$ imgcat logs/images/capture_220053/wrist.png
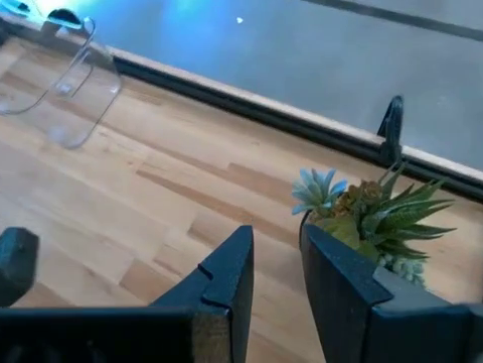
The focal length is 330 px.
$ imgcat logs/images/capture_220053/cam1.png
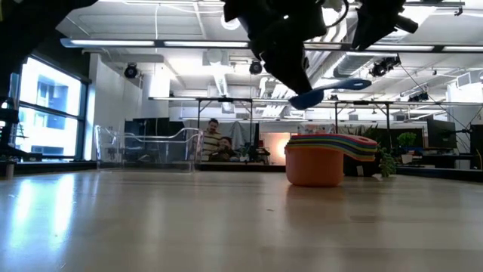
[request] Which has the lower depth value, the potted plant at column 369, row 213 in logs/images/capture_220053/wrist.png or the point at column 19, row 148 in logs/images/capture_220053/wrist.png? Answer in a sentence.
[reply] In the comparison between the potted plant at column 369, row 213 in logs/images/capture_220053/wrist.png and the point at column 19, row 148 in logs/images/capture_220053/wrist.png, the closer to the camera is the potted plant at column 369, row 213 in logs/images/capture_220053/wrist.png.
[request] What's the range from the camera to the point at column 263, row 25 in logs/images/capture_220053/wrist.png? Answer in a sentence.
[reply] The photo places the point at column 263, row 25 in logs/images/capture_220053/wrist.png at a depth of 1762 millimetres.
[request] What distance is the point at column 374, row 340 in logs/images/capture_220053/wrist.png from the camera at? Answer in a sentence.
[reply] The z-distance from the camera to the point at column 374, row 340 in logs/images/capture_220053/wrist.png is 57 millimetres.
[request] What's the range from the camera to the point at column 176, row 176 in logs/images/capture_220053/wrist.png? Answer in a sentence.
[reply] The camera sees the point at column 176, row 176 in logs/images/capture_220053/wrist.png at a depth of 451 millimetres.
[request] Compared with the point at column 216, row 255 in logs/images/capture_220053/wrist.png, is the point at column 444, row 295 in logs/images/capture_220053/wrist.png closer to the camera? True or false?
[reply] false
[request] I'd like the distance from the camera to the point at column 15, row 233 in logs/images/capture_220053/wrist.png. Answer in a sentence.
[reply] The range from the camera to the point at column 15, row 233 in logs/images/capture_220053/wrist.png is 205 millimetres.
